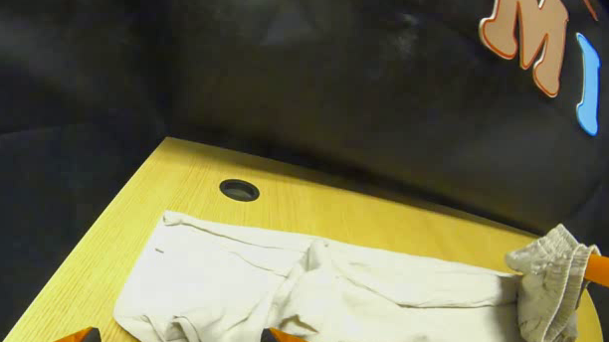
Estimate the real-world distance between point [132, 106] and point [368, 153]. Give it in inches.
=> 14.3
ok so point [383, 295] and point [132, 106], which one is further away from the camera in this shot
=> point [132, 106]
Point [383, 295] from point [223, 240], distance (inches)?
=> 7.2
